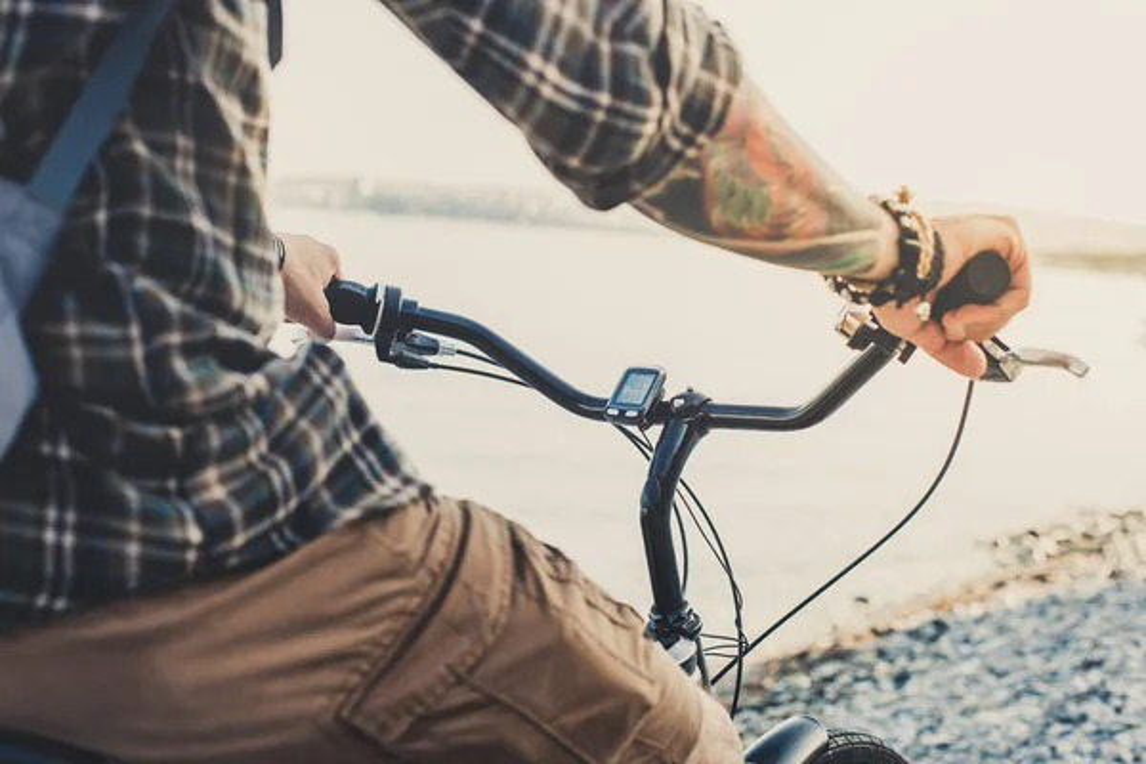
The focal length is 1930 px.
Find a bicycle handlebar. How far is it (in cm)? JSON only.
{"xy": [577, 402], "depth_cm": 188.6}
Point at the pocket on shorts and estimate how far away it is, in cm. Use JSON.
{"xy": [436, 635], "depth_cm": 136.2}
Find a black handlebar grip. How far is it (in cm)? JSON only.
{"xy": [975, 285], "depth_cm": 153.4}
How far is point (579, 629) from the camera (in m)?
1.425
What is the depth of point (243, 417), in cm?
127.7
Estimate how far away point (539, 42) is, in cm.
132.0
